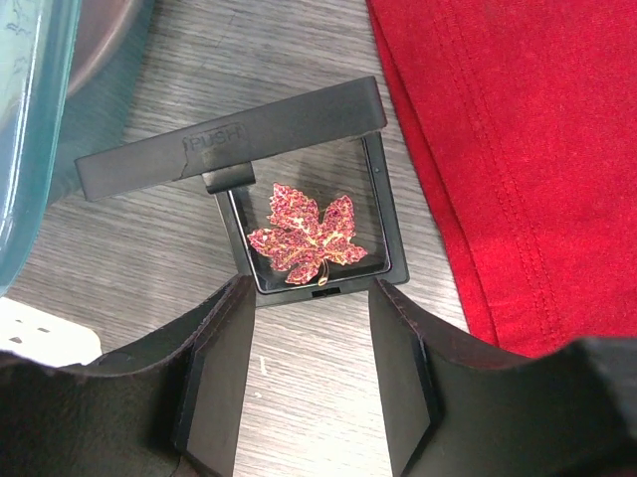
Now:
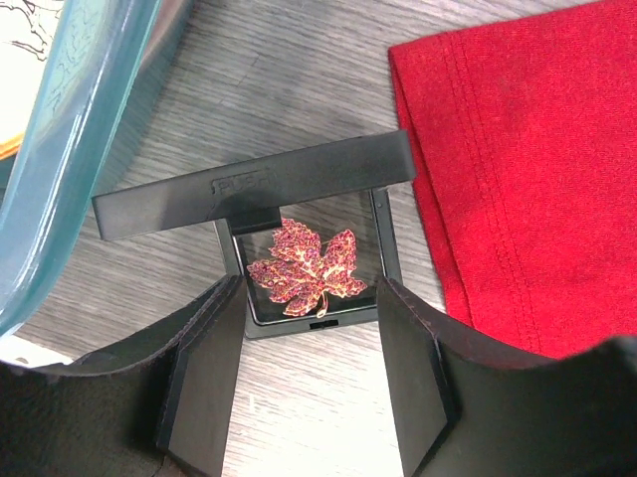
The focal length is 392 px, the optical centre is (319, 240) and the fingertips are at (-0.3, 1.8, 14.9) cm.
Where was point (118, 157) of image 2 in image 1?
[108, 129]
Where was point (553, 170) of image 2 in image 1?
[553, 100]
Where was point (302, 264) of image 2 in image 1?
[300, 232]
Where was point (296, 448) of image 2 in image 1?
[309, 408]
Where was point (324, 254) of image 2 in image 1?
[323, 221]
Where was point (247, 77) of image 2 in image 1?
[225, 36]
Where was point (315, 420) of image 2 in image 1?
[325, 380]
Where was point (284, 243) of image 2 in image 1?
[281, 210]
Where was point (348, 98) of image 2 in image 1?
[328, 47]
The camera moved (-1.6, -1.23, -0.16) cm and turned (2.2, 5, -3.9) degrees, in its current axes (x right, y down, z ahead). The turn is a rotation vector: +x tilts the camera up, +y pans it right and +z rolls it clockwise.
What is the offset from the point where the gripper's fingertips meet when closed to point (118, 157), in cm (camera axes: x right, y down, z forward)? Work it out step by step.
Same point in image 1: (108, 129)
Lens distortion: small
Corrected for the turn = (108, 129) rotated by (-2.2, -5, 3.9) degrees = (72, 124)
Shift in x = 72 - 118 = -46 px
Pixels from centre = 72 - 319 = -247 px
Depth = (focal length × move right - pixels from centre × move ahead) / shift = (392 × (-1.6) - (-247) × (-0.16)) / (-46) = (-627.2 - 39.52) / (-46) = -666.72 / (-46) = 14.5 cm
Right of the camera = (x - centre x) × depth / focal length = (118 - 319) × 14.5 / 392 = -7.4 cm
Down from the camera = (y - centre y) × depth / focal length = (157 - 240) × 14.5 / 392 = -3.1 cm
From the fingertips = (right, down, depth) - fingertips = (-7.4, -3.1, 14.5) - (-0.3, 1.8, 14.9) = (-7.1, -4.9, -0.4) cm
Between the fingers? no
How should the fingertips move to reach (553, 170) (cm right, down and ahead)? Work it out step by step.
Same point in image 1: (553, 100)
Lens distortion: small
Corrected for the turn = (553, 100) rotated by (-2.2, -5, 3.9) degrees = (514, 137)
Shift in x = 514 - 553 = -39 px
Pixels from centre = 514 - 319 = 195 px
Depth = (focal length × move right - pixels from centre × move ahead) / shift = (392 × (-1.6) - 195 × (-0.16)) / (-39) = (-627.2 - (-31.2)) / (-39) = -596 / (-39) = 15.3 cm
Right of the camera ≈ 9.3 cm
Down from the camera ≈ -2.8 cm
From the fingertips = (right, down, depth) - fingertips = (9.3, -2.8, 15.3) - (-0.3, 1.8, 14.9) = (9.6, -4.6, 0.4) cm
Between the fingers? no
